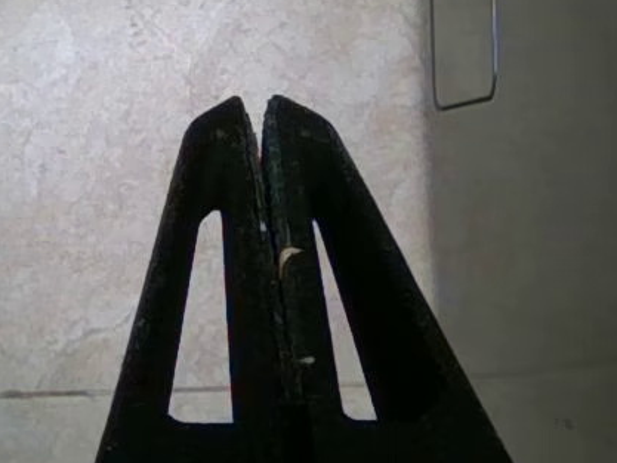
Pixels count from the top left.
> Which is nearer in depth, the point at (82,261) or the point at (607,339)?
the point at (607,339)
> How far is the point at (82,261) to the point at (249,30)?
167 mm
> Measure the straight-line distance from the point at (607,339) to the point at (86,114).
334 mm
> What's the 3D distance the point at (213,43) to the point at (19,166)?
135 mm
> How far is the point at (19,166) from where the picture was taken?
550 mm
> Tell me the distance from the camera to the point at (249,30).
558 mm
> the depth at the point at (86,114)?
552 mm
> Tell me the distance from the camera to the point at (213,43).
556 mm
